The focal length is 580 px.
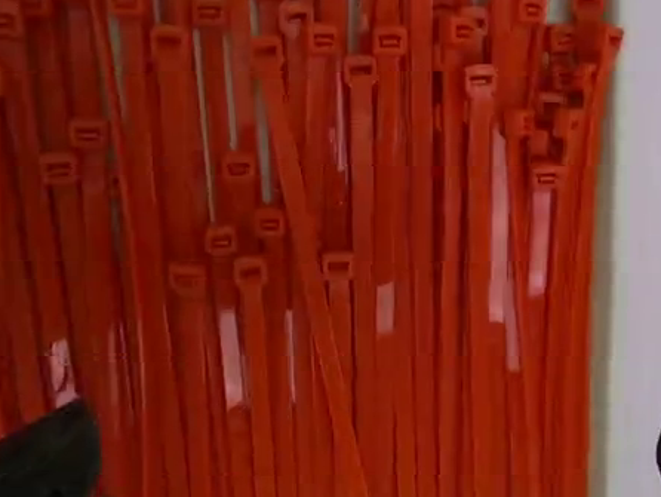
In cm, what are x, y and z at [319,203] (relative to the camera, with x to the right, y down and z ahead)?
(-0.3, -1.3, 17.0)

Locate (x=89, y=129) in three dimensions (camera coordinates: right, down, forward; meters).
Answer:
(-0.063, -0.031, 0.156)

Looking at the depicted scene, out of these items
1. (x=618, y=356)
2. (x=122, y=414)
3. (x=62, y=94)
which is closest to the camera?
(x=62, y=94)

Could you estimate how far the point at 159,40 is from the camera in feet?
0.50

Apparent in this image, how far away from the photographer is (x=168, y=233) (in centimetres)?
16.6

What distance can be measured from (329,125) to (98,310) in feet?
0.27

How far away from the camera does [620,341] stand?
20.0 centimetres

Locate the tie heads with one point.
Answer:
(322, 43)

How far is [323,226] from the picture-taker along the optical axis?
17.1cm

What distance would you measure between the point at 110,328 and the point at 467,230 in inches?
4.20

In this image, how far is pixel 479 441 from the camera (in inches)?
7.46

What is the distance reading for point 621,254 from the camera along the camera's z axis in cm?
19.3

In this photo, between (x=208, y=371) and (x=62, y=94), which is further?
(x=208, y=371)

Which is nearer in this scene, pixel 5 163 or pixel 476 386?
pixel 5 163

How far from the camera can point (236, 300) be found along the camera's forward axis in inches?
6.80

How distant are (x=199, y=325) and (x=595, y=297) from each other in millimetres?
129

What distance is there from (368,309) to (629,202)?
0.10 m

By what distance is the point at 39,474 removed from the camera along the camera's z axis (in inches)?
3.25
